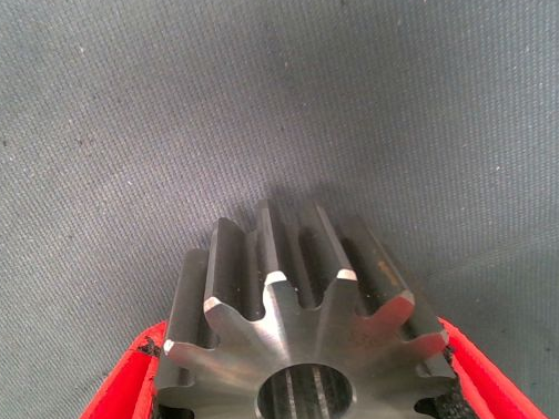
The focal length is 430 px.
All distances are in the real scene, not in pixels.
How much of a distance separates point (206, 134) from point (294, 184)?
0.075ft

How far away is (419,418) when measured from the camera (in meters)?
0.075

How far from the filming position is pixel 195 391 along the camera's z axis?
0.226 feet

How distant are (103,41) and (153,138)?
0.070 ft

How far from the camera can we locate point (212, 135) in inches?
3.62

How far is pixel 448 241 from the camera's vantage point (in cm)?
10.9

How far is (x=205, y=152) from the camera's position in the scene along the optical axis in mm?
94

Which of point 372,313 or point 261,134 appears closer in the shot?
point 372,313

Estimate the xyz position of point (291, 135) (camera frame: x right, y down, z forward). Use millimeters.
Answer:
(2, -16, 94)

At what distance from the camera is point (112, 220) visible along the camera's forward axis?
0.099 m

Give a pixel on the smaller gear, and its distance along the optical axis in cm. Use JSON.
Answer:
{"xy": [301, 338], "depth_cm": 6.7}

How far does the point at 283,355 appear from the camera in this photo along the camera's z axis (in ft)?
0.222

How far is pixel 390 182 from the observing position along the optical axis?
10.0 centimetres

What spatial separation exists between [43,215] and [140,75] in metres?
0.042

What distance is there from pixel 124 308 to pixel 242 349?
57 millimetres

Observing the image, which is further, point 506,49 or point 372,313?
point 506,49

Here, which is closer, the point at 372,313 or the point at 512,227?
the point at 372,313

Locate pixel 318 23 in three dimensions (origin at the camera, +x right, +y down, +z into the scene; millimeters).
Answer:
(8, -36, 84)
